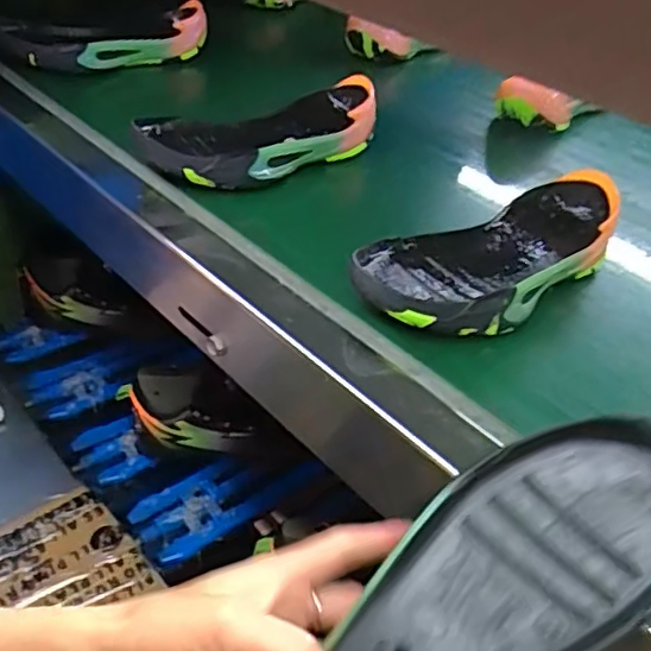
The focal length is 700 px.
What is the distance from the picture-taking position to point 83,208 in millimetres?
780

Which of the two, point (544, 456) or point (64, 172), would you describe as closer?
point (544, 456)

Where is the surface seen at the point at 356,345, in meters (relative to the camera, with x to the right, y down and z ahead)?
(0.021, 0.013, 0.469)

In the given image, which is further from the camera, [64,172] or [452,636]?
[64,172]

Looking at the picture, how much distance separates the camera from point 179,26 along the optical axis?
2.689 ft

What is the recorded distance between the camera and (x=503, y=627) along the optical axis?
312 mm

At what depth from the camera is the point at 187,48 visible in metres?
0.832

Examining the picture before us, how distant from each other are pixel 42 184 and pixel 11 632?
59.1cm

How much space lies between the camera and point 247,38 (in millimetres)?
1101

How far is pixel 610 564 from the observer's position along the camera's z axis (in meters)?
0.314

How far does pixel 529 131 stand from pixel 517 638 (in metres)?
0.589

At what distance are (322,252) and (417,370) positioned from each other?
252mm

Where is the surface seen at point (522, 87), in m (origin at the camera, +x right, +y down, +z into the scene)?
(0.204, -0.248, 0.730)

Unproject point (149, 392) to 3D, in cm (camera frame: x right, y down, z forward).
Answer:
(-20.7, 7.9, 82.5)

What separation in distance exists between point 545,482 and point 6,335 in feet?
2.952

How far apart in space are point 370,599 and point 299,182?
41.1cm

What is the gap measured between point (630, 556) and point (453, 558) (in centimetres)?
7.8

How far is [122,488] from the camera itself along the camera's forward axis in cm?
85.6

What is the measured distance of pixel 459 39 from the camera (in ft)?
2.998

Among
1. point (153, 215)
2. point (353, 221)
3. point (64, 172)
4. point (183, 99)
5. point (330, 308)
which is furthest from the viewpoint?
point (183, 99)

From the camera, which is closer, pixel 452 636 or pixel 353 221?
pixel 452 636

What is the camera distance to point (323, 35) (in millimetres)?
1142

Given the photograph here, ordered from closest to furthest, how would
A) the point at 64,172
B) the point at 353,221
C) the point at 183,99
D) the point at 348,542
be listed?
the point at 348,542 → the point at 353,221 → the point at 64,172 → the point at 183,99
